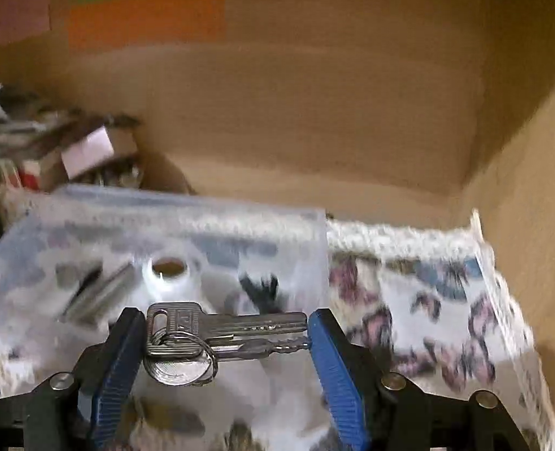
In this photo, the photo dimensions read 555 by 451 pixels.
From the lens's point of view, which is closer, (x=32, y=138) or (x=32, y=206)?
(x=32, y=138)

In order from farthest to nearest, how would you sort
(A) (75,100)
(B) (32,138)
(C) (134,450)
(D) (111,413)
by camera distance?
(A) (75,100) > (B) (32,138) > (C) (134,450) > (D) (111,413)

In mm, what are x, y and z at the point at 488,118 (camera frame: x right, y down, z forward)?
(258, -127, 329)

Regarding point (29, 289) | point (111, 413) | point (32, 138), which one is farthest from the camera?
point (32, 138)

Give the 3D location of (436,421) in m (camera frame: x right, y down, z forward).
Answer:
(0.042, 0.048, 0.067)

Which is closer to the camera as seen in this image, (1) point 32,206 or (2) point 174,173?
(1) point 32,206

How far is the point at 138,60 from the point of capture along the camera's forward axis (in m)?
0.342

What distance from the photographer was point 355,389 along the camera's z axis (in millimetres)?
75

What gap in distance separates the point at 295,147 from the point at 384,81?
0.445ft

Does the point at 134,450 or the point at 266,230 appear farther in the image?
the point at 266,230

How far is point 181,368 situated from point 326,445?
0.457 feet

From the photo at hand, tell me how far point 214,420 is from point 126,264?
17.0 cm

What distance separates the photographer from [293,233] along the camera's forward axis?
1.198ft

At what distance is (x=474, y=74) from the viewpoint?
323 millimetres

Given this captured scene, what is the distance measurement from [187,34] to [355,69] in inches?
7.64

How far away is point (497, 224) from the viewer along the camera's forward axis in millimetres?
308

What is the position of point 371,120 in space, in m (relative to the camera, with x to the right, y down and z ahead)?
(0.114, -0.123, 0.374)

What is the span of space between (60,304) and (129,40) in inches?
12.08

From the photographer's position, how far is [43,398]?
56mm

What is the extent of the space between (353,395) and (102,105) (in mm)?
435

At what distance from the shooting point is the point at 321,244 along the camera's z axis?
13.99 inches

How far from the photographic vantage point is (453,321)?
0.280 m

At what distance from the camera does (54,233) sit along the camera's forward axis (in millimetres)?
319
